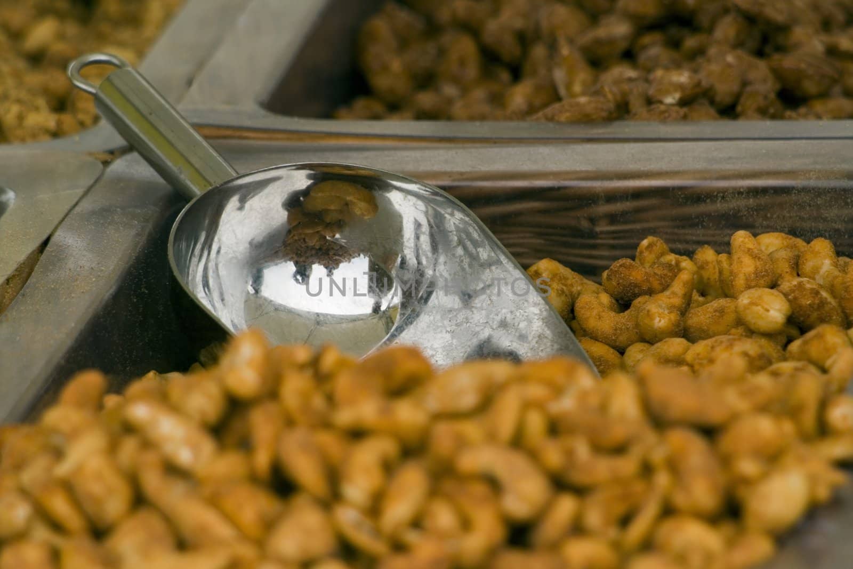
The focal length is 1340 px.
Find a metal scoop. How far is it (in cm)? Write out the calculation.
Location: (332, 246)
Edges: (68, 75), (588, 361)
Size in the image = √((588 − 68)² + (361 − 75)²) = 593 px
True size ≈ 19.6 cm
Depth = focal length × true size / size in the image = 1340 × 19.6 / 593 = 44.3 cm
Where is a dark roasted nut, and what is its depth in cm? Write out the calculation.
Location: (579, 110)
Edges: (533, 115), (615, 107)
Size in the image = √((615 − 533)² + (115 − 107)²) = 82 px
True size ≈ 3.1 cm
Depth = focal length × true size / size in the image = 1340 × 3.1 / 82 = 50.7 cm
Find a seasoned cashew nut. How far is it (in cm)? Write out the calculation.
Location: (509, 478)
Edges: (467, 448), (545, 504)
Size in the image = √((545 − 467)² + (504 − 448)²) = 96 px
True size ≈ 2.2 cm
Depth = focal length × true size / size in the image = 1340 × 2.2 / 96 = 30.7 cm
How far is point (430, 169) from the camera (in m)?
0.481
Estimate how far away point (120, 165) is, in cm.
49.3
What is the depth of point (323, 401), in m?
0.324
